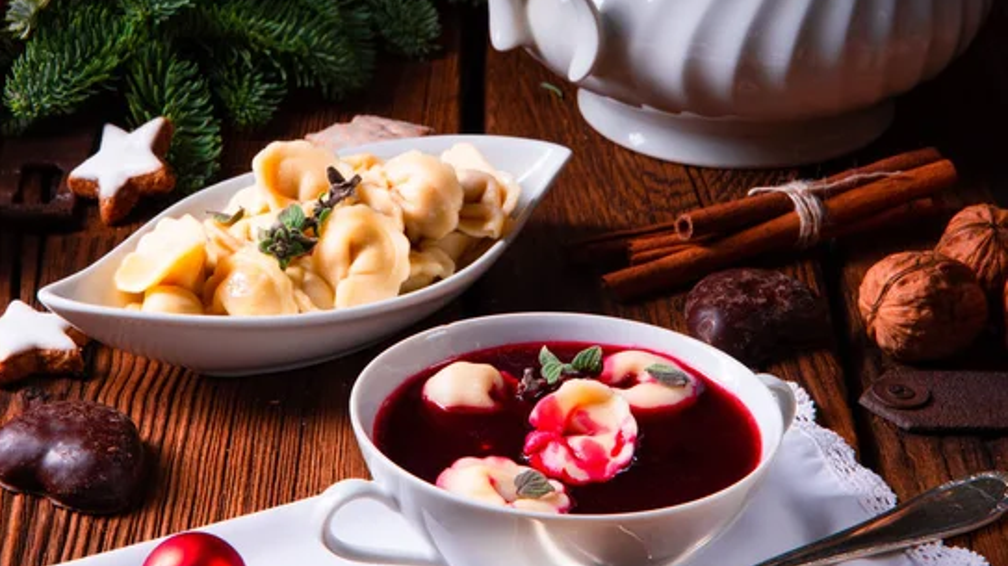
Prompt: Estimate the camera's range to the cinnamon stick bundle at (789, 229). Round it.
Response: Around 105 centimeters.

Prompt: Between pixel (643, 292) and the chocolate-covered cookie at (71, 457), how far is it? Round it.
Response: Around 26 centimeters, point to point.

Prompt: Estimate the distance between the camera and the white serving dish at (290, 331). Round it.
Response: That's 94 centimeters.

